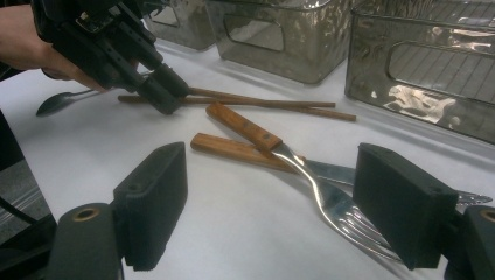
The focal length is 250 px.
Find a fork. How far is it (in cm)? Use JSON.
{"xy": [348, 222], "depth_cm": 15.5}
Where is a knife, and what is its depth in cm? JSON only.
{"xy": [210, 144], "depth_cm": 21.2}
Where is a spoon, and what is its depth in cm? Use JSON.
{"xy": [62, 99], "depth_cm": 33.5}
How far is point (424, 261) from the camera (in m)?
0.070
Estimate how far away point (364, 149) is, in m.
0.093
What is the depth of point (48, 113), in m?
0.319
